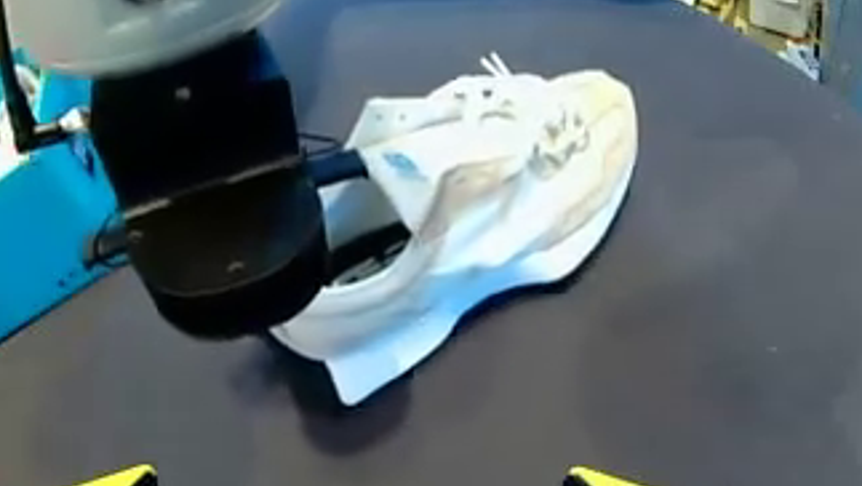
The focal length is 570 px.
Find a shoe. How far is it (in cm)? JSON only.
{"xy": [492, 190], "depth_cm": 28.6}
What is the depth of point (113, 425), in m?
0.378
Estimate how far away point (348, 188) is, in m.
0.332
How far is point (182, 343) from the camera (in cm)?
40.8
